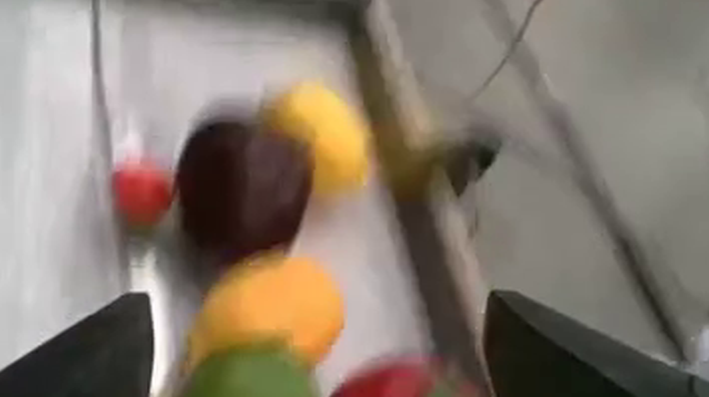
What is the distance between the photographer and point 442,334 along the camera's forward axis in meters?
0.340

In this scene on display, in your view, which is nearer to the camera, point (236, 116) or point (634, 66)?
point (236, 116)

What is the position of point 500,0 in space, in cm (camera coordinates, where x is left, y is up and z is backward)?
(-48.6, 67.6, -233.3)

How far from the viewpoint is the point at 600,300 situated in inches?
65.54

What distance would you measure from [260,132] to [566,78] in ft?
6.822

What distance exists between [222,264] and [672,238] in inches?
74.54

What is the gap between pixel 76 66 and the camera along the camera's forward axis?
13.81 inches

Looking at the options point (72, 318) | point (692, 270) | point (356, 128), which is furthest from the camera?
point (692, 270)

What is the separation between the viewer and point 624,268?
176.8 centimetres

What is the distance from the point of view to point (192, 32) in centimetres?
39.9

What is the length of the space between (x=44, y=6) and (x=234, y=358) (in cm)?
26.1

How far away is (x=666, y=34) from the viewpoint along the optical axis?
264.5 cm

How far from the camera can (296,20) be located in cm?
44.4

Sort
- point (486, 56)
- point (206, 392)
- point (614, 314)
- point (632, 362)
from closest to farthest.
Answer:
point (632, 362) < point (206, 392) < point (614, 314) < point (486, 56)

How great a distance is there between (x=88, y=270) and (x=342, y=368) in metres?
0.128

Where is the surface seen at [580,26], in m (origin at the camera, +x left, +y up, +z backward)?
(-0.779, 0.603, -2.437)

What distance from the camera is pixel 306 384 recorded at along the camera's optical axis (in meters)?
0.239

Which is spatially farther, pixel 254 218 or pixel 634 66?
pixel 634 66

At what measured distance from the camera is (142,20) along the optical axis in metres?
0.390

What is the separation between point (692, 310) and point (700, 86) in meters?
1.062

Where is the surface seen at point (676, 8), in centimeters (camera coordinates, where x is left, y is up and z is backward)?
(-125.5, 75.0, -279.5)

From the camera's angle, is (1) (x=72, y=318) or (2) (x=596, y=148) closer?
(1) (x=72, y=318)

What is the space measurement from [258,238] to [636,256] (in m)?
1.732
